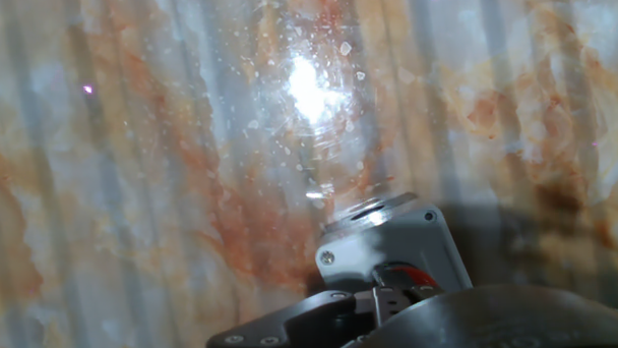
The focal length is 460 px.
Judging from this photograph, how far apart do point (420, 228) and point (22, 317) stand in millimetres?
287

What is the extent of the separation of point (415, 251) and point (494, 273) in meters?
0.102

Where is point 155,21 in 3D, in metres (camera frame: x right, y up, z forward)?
(-0.104, 0.103, 0.313)

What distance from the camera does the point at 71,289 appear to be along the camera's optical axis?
327mm

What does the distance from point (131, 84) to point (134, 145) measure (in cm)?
4.1

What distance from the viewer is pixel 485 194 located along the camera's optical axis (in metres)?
0.307

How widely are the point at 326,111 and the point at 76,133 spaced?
0.173m

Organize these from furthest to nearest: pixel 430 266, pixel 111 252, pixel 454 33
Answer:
pixel 111 252, pixel 454 33, pixel 430 266

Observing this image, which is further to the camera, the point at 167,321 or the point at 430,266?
the point at 167,321

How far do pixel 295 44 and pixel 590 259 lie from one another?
0.801ft

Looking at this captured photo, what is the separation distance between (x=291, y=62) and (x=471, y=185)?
14.6 centimetres

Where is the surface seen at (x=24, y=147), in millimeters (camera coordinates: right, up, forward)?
(-198, 19, 323)

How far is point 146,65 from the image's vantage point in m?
0.315

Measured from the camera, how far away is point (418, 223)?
24.2cm

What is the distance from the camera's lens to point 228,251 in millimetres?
320

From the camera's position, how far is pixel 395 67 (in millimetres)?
305

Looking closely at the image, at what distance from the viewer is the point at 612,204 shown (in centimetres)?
30.4

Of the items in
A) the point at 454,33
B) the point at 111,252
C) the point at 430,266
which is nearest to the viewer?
the point at 430,266

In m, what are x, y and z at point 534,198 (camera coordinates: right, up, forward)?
(0.150, -0.017, 0.306)

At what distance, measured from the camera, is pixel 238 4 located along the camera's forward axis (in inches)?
12.17

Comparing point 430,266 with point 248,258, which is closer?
point 430,266

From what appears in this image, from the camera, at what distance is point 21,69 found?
0.320 meters
